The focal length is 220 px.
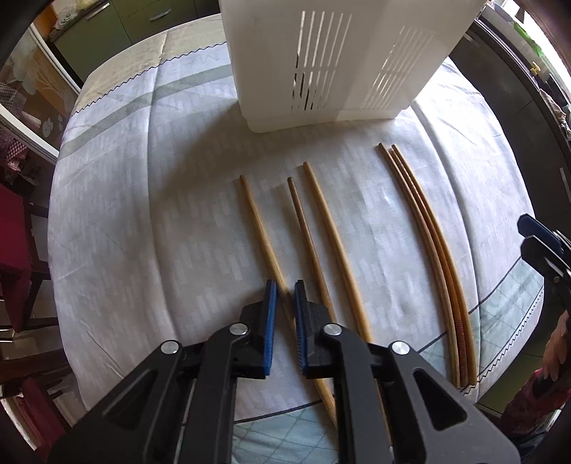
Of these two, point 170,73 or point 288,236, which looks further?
point 170,73

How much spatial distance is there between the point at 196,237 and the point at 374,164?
0.446 feet

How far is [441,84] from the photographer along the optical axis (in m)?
0.179

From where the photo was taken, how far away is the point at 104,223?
132mm

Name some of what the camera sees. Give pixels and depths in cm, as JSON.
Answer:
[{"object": "tablecloth", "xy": [143, 214], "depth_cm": 13.5}, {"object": "white slotted utensil holder", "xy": [321, 54], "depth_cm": 8.2}]

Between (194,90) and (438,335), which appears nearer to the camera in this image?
(438,335)

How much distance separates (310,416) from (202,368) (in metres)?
0.113

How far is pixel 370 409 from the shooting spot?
0.137 ft

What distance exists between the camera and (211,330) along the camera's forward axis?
0.124m

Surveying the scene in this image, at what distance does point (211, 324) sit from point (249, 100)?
0.138 meters

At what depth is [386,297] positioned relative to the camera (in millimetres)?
132

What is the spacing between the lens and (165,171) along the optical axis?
0.141 m

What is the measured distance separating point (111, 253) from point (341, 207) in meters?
0.172

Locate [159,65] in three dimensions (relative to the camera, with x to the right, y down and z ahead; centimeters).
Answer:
(-14.3, -19.4, 16.5)

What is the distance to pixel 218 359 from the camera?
0.061 meters

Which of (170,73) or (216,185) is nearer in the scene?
(216,185)

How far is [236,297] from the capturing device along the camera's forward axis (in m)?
0.128

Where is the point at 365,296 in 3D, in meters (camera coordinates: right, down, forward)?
(0.053, 0.040, 0.132)
